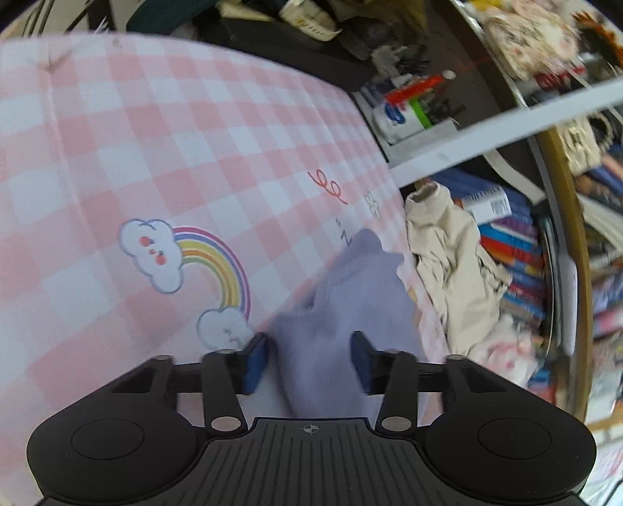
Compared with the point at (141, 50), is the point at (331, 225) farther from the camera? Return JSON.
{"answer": true}
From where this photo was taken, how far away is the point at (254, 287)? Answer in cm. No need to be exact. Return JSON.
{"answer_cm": 17}
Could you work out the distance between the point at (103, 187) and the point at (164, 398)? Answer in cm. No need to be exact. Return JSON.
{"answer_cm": 11}
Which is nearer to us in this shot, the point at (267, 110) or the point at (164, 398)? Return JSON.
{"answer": "point at (164, 398)"}
